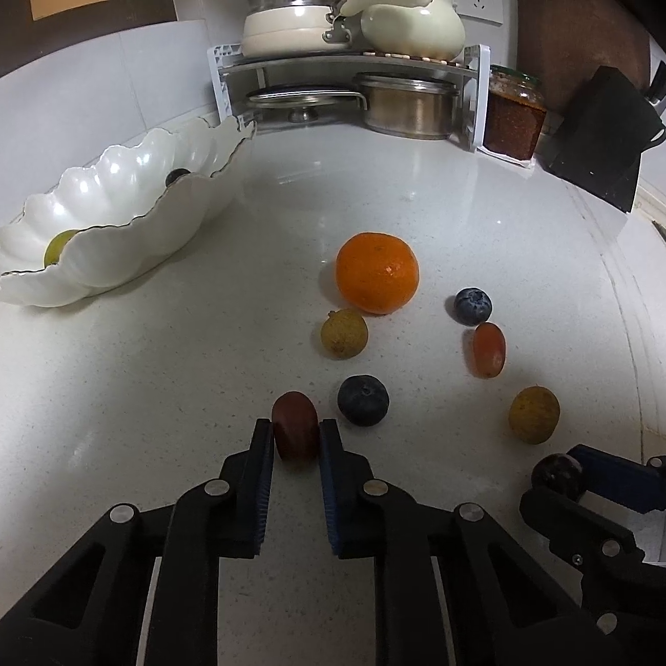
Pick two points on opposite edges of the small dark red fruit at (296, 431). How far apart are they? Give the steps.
Real span ≈ 3.0 cm
Endpoints: (289, 392), (303, 465)
Span in the image = √((303 - 289)² + (465 - 392)²) = 74 px
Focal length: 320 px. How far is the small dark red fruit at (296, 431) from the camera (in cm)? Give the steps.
Depth = focal length · real span / span in the image = 320 · 3.0 / 74 = 13.0 cm
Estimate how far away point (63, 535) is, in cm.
10.6
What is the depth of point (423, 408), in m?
0.13
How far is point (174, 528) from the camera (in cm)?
6.2
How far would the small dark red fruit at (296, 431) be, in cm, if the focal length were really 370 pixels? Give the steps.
Depth = focal length · real span / span in the image = 370 · 3.0 / 74 = 15.0 cm
